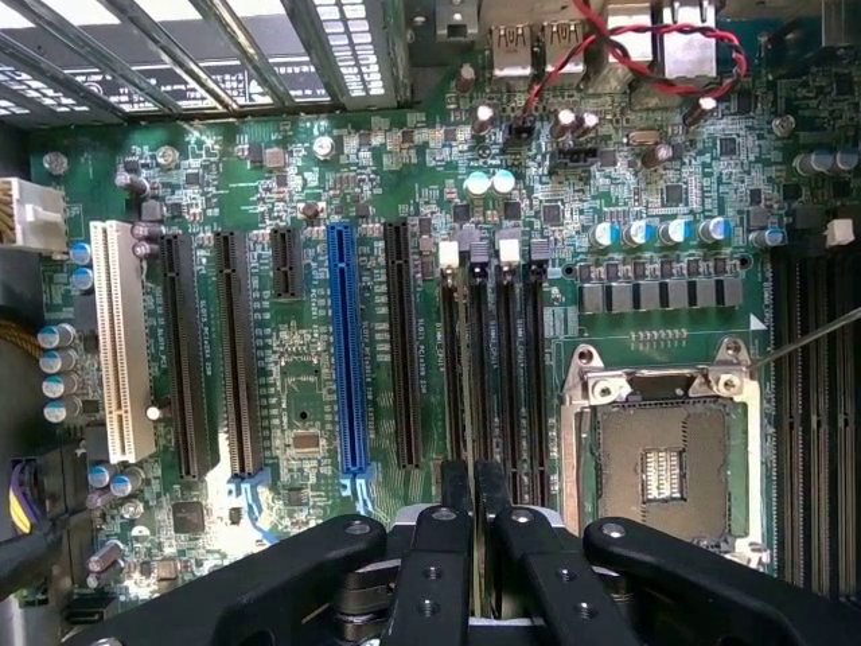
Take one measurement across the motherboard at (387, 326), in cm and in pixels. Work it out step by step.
Real span ≈ 26.8 cm
Endpoints: (73, 343), (773, 306)
Span in the image = √((773 - 73)² + (343 - 306)²) = 701 px
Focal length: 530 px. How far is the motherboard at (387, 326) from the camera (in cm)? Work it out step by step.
Distance from the camera = focal length · real span / span in the image = 530 · 26.8 / 701 = 20.3 cm
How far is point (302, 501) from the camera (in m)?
0.20
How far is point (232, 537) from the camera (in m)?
0.21
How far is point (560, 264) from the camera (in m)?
0.20
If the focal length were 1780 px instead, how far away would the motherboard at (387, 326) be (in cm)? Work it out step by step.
Distance from the camera = focal length · real span / span in the image = 1780 · 26.8 / 701 = 68.1 cm
